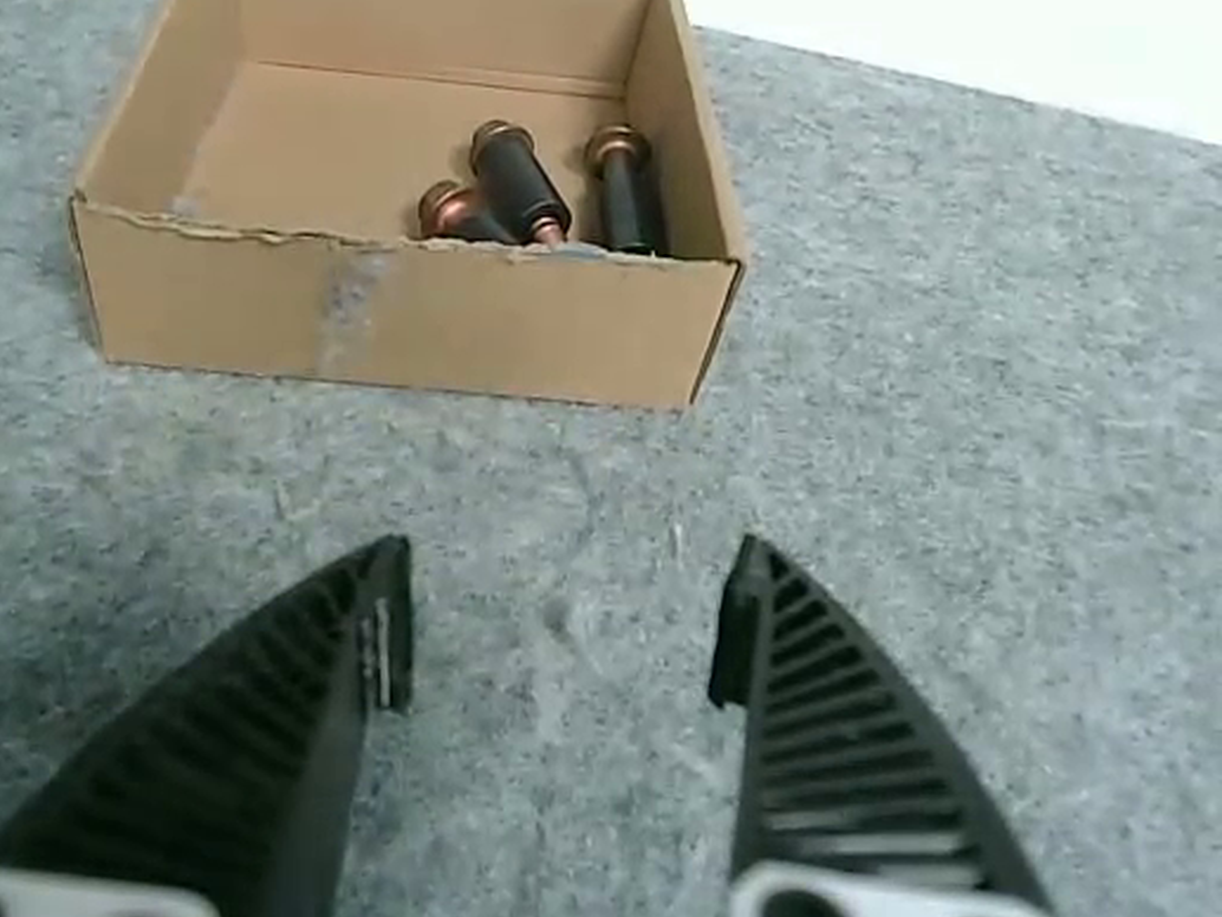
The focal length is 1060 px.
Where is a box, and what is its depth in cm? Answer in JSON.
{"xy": [315, 76], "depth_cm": 36.5}
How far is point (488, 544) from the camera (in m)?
0.238
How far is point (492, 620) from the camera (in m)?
0.224
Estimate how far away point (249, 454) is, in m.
0.249
